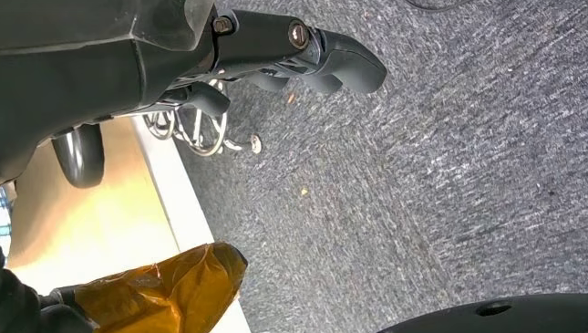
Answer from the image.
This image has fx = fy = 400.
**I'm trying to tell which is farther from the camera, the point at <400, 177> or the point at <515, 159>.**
point at <400, 177>

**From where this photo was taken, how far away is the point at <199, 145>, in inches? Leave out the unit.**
29.9

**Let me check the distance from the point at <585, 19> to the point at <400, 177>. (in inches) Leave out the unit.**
8.7

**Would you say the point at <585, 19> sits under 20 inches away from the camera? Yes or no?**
Yes.

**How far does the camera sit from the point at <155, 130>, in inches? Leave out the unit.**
30.5

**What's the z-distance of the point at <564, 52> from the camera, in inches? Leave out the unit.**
13.3

